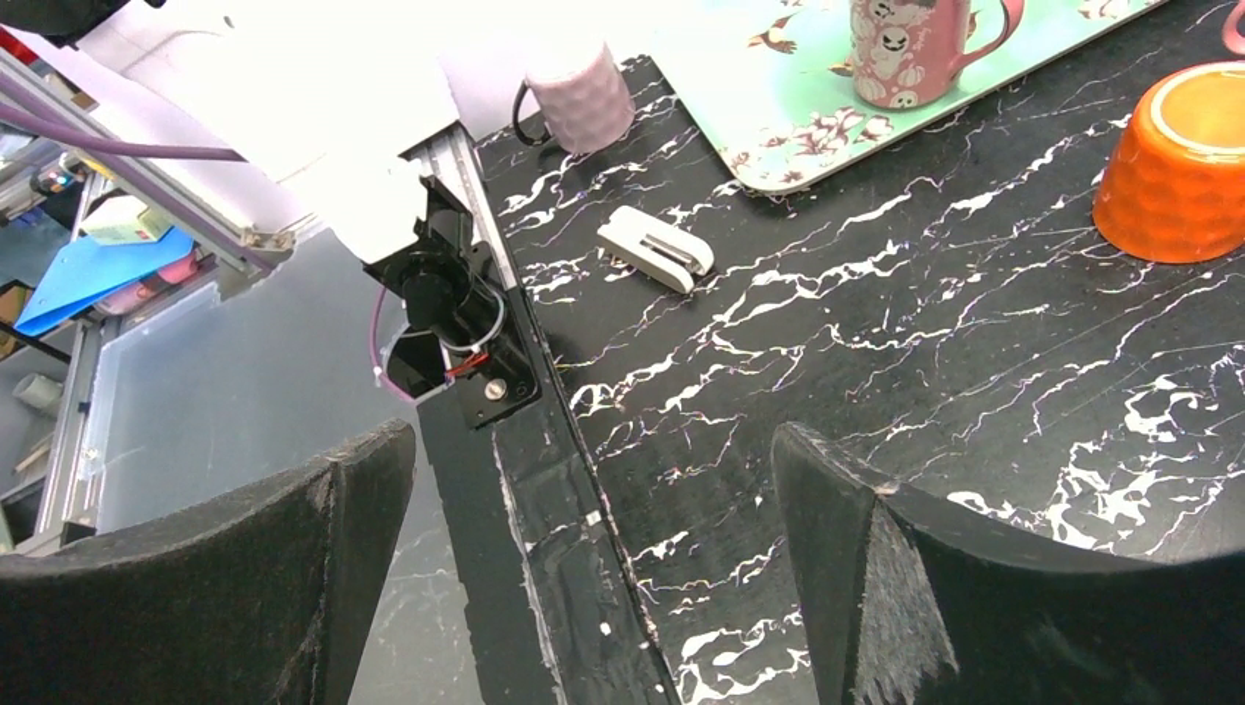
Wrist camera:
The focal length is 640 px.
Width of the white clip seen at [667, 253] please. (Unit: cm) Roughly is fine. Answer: 4 centimeters
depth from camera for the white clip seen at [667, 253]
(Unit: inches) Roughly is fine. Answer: 21 inches
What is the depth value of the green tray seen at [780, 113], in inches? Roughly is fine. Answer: 23 inches
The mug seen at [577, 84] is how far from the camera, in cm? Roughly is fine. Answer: 59 centimeters
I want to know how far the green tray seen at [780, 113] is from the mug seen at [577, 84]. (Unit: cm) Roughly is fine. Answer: 19 centimeters
